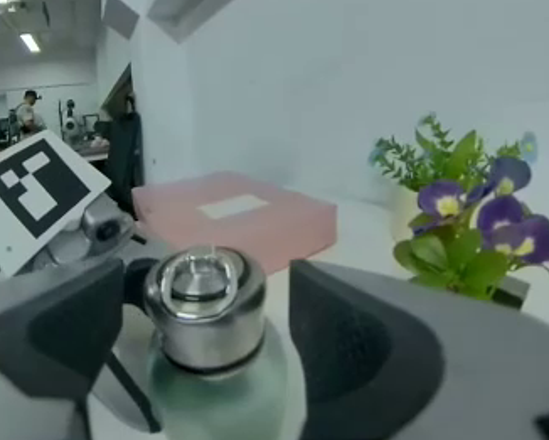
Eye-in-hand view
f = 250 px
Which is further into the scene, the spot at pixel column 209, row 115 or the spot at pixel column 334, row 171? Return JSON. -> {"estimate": "spot at pixel column 209, row 115"}
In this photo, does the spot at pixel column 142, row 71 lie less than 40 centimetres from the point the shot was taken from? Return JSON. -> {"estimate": false}
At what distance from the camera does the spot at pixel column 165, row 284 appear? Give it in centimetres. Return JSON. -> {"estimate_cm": 9.7}
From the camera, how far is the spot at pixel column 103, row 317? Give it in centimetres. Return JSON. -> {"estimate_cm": 7.6}
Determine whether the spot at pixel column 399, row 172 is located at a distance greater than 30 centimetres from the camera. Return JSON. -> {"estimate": true}
